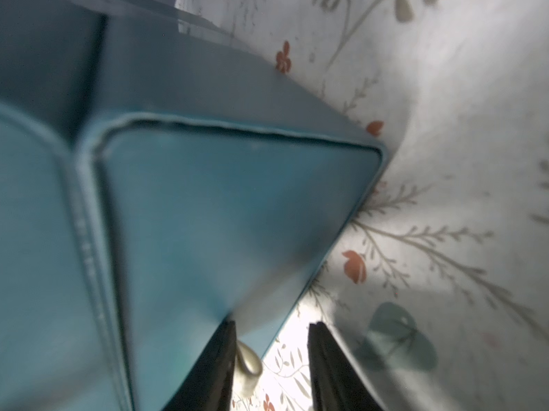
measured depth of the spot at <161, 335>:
2.9 inches.
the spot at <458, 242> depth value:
2.3 inches.
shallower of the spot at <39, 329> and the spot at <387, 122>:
The spot at <39, 329>.
